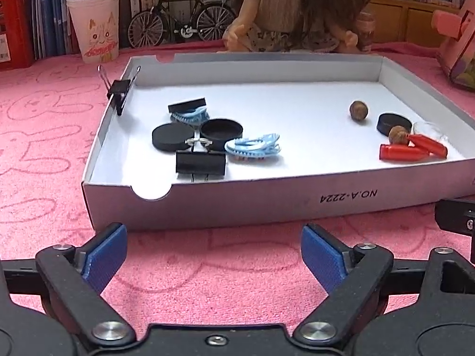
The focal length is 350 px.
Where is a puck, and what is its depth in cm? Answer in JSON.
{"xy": [170, 136], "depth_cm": 26.4}
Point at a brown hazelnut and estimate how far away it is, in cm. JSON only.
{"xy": [359, 110], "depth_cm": 30.4}
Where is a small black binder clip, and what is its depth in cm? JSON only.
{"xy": [117, 89], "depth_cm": 28.1}
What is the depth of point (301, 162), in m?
0.252
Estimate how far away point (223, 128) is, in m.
0.272
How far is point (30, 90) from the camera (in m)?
0.389
